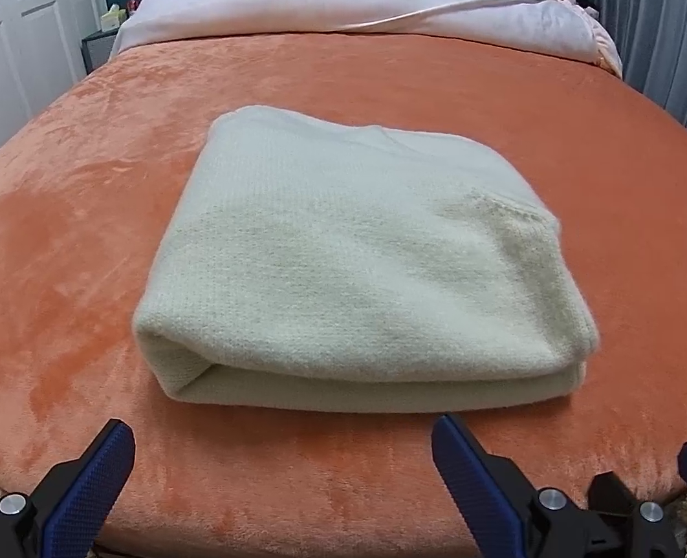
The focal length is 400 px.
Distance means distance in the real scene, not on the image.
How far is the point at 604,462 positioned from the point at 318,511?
0.17 m

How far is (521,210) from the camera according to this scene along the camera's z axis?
21.1 centimetres

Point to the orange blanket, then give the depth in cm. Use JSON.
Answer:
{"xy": [23, 275], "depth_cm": 24.7}

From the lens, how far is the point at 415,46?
2.729 feet

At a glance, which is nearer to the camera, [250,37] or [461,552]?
[461,552]

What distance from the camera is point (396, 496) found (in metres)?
0.17

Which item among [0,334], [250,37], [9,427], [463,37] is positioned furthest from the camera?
[463,37]

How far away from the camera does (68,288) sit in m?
0.24

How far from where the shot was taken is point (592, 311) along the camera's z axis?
267 mm

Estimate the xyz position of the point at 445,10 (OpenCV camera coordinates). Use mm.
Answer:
(329, -782, 950)

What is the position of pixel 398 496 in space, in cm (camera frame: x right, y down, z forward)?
(3.0, 10.6, 17.5)

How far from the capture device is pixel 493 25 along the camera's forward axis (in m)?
1.01

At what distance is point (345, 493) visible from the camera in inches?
6.86

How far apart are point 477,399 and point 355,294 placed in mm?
87

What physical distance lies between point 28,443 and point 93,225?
0.20 meters

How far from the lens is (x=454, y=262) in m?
0.20

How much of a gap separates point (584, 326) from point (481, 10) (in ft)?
4.03

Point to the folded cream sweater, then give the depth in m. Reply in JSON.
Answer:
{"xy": [359, 275], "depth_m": 0.181}

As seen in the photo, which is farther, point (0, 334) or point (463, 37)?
point (463, 37)
